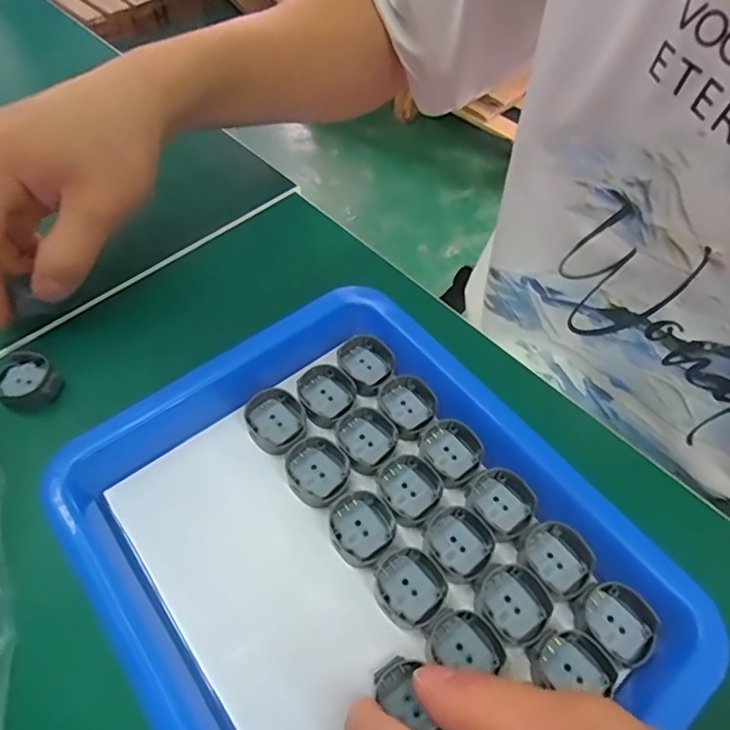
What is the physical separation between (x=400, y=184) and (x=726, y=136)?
143.4 centimetres

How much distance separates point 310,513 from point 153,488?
7.0 cm

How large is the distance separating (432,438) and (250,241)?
0.583ft

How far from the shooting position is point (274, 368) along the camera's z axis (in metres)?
0.26

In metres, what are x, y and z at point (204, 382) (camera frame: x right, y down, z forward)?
(-0.072, 0.008, 0.244)

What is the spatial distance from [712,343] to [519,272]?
9.4 centimetres

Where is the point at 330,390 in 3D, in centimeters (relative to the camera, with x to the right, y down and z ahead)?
(-1.6, 1.2, 25.8)

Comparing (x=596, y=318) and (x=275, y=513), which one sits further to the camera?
(x=596, y=318)

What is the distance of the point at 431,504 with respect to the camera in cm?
22.9

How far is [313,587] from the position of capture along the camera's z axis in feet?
0.73

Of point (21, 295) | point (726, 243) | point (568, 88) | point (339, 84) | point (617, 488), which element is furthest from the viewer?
point (339, 84)

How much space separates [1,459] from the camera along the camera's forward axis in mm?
241

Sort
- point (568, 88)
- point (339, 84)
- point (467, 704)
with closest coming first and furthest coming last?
point (467, 704) → point (568, 88) → point (339, 84)

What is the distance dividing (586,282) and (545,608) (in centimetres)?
15.0

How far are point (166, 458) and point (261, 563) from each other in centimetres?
6.3

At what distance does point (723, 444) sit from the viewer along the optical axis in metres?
0.23

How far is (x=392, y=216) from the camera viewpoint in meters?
1.47

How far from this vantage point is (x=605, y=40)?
0.683 ft

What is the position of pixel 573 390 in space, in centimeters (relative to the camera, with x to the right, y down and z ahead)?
(11.2, 1.4, 29.0)

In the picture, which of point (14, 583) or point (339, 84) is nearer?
point (14, 583)

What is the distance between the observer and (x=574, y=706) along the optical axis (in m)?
0.15

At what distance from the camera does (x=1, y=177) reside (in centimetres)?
22.5

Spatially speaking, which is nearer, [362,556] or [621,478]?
[362,556]
